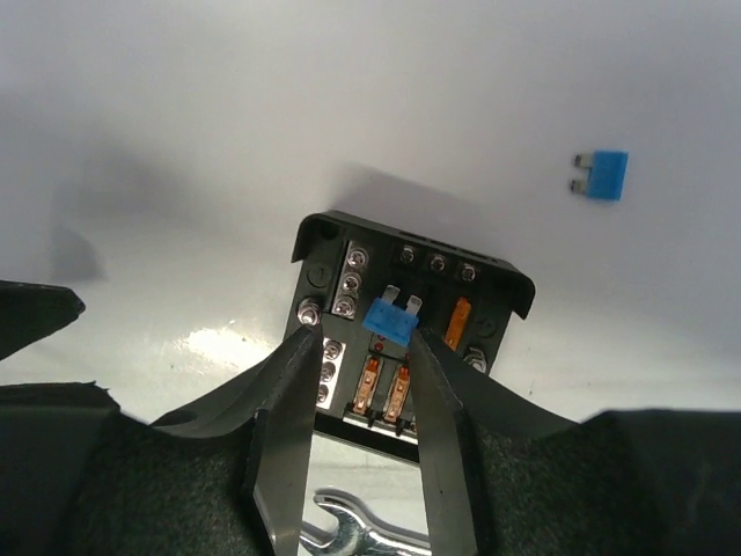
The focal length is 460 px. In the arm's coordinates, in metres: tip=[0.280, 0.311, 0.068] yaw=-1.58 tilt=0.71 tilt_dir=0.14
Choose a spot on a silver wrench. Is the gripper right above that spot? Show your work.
Silver wrench: pixel (361, 533)
Going straight down, the gripper lands at: (366, 317)
Gap right in the image ≈ -0.007 m
Gap up in the image ≈ -0.116 m
Image right, in the arm's axes = (cos(yaw), sin(yaw)) = (cos(-1.58), sin(-1.58)) = (-0.009, -1.000)
Image up, in the arm's axes = (-sin(yaw), cos(yaw)) = (1.000, -0.009)
Move = gap right × image right + gap up × image up = -0.007 × (-0.009, -1.000) + (-0.116) × (1.000, -0.009) = (-0.116, 0.008) m
Target = tip + move = (0.280, 0.311) + (-0.116, 0.008) = (0.164, 0.319) m
Length of the move = √((-0.116)² + 0.008²) = 0.116 m
Lined up (within 0.02 m)? 0.116 ≥ 0.02, so no
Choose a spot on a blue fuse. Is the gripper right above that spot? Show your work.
Blue fuse: pixel (606, 165)
Going straight down, the gripper lands at: (366, 317)
Gap right in the image ≈ 0.090 m
Gap up in the image ≈ 0.057 m
Image right, in the arm's axes = (cos(yaw), sin(yaw)) = (cos(-1.58), sin(-1.58)) = (-0.009, -1.000)
Image up, in the arm's axes = (-sin(yaw), cos(yaw)) = (1.000, -0.009)
Move = gap right × image right + gap up × image up = 0.090 × (-0.009, -1.000) + 0.057 × (1.000, -0.009) = (0.056, -0.091) m
Target = tip + move = (0.280, 0.311) + (0.056, -0.091) = (0.336, 0.220) m
Length of the move = √(0.056² + (-0.091)²) = 0.107 m
Lined up (within 0.02 m)? 0.107 ≥ 0.02, so no
